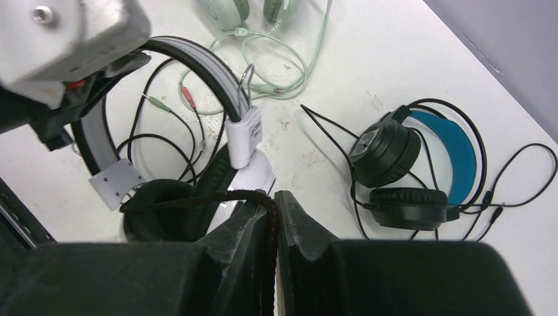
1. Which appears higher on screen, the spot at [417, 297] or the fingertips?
the fingertips
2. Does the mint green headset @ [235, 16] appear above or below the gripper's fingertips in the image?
above
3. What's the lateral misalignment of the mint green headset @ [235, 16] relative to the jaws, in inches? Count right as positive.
-2.2
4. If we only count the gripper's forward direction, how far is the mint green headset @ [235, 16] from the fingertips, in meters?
0.326
